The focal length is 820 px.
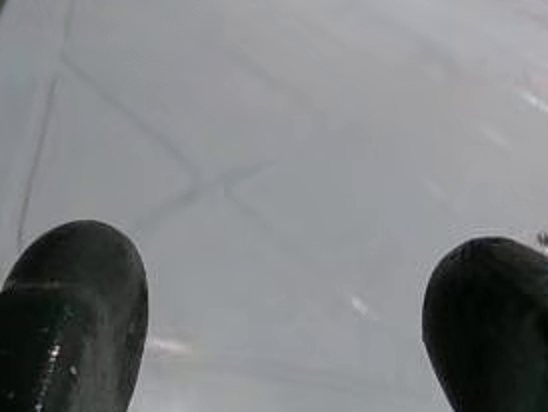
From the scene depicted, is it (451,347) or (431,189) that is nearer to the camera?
(451,347)

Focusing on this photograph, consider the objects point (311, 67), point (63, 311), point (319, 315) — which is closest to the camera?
point (63, 311)

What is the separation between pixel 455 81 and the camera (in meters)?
0.544

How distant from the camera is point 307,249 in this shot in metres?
0.296

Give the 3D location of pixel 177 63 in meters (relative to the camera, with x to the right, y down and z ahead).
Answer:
(-0.048, -0.072, 0.405)

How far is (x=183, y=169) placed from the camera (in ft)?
1.030

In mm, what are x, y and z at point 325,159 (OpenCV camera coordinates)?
(23, -21, 368)

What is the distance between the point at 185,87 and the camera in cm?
38.2

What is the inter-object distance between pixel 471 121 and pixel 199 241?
0.854ft

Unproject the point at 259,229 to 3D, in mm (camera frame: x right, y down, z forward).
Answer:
(-5, 8, 296)

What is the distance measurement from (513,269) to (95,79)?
0.950 ft

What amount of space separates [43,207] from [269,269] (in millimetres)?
78

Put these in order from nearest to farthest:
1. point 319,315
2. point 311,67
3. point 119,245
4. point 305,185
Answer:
point 119,245, point 319,315, point 305,185, point 311,67

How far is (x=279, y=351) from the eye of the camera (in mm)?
240

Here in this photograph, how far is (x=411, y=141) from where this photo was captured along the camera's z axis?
423mm

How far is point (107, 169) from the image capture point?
29.3 cm

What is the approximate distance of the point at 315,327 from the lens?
25.8cm

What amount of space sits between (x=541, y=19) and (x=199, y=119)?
22.40 inches

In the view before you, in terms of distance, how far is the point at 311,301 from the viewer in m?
0.269

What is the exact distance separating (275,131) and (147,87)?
0.202 ft

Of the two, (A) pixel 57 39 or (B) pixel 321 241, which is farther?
(A) pixel 57 39

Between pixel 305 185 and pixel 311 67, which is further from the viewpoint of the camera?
pixel 311 67
